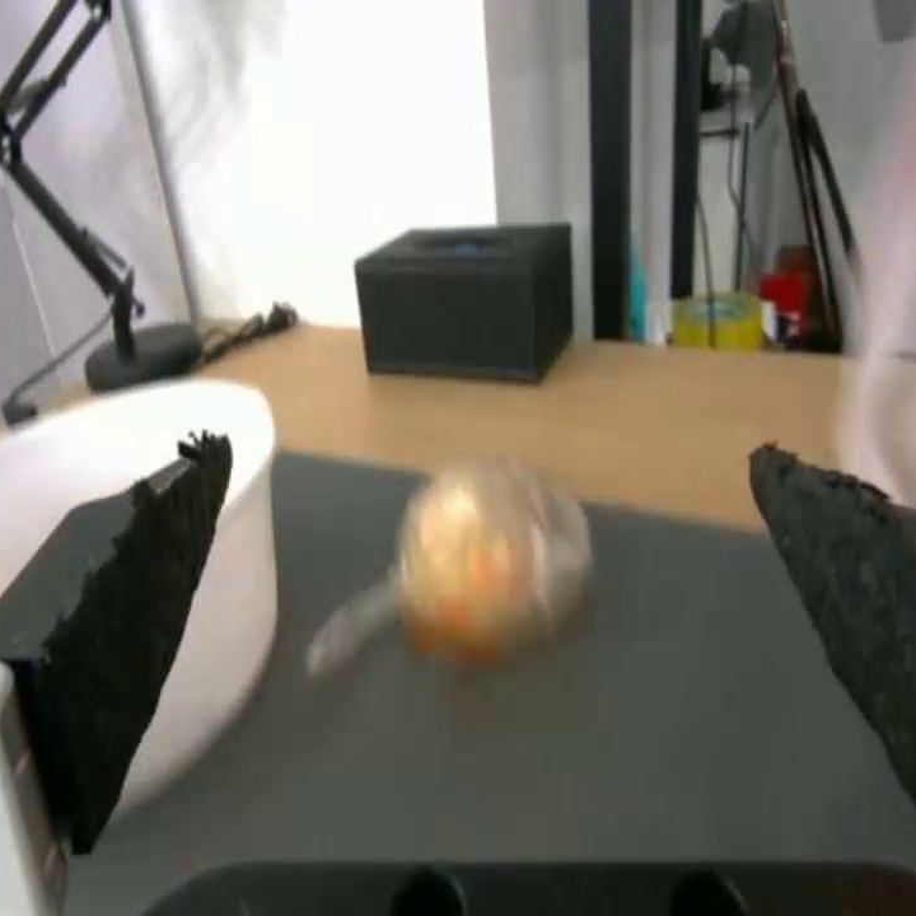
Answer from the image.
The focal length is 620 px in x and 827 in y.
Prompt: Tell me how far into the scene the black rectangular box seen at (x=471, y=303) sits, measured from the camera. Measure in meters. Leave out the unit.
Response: 0.611

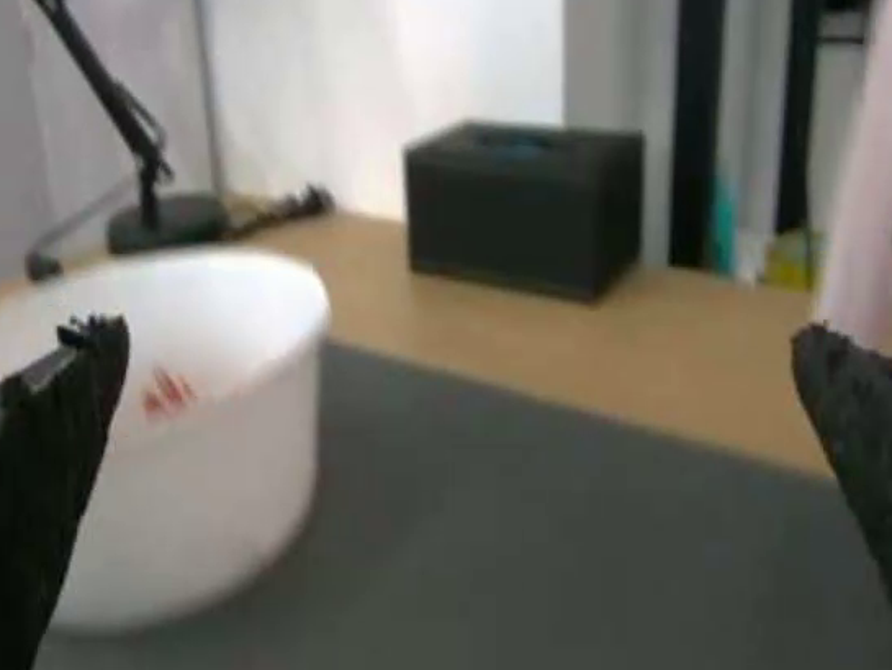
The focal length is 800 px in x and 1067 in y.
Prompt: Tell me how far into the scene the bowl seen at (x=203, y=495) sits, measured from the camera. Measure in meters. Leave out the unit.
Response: 0.395

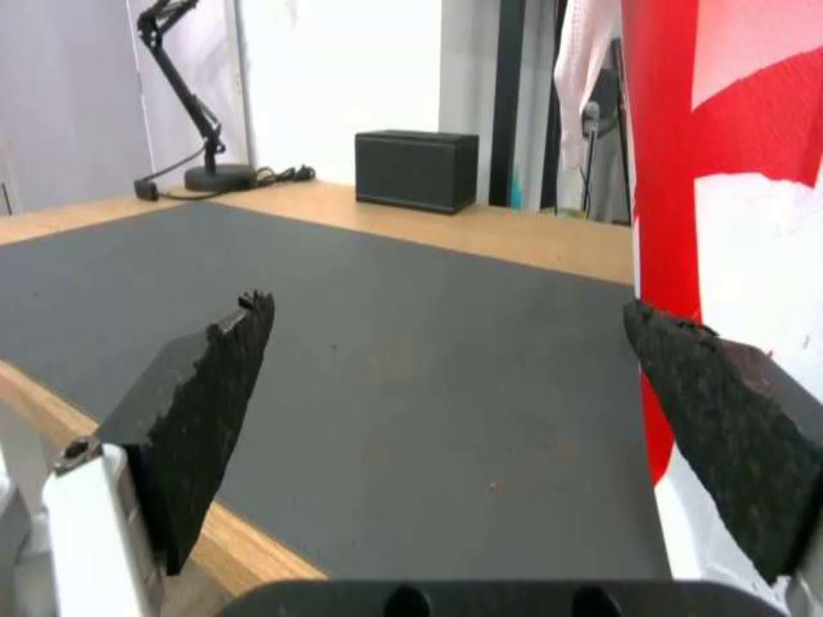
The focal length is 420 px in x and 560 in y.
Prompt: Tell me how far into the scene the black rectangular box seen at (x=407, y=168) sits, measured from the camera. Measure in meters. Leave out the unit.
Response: 0.744

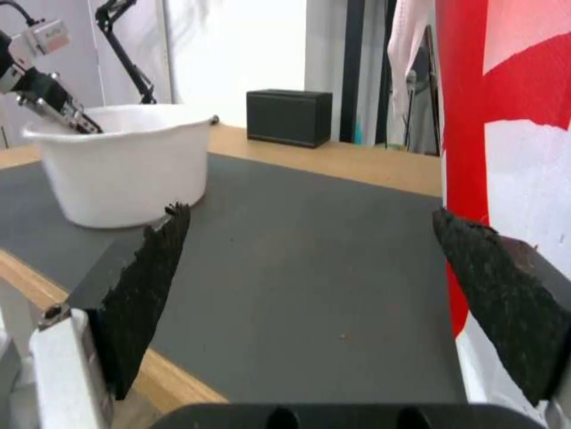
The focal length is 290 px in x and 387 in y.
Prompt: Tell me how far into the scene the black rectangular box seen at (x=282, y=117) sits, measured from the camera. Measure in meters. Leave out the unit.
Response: 0.744

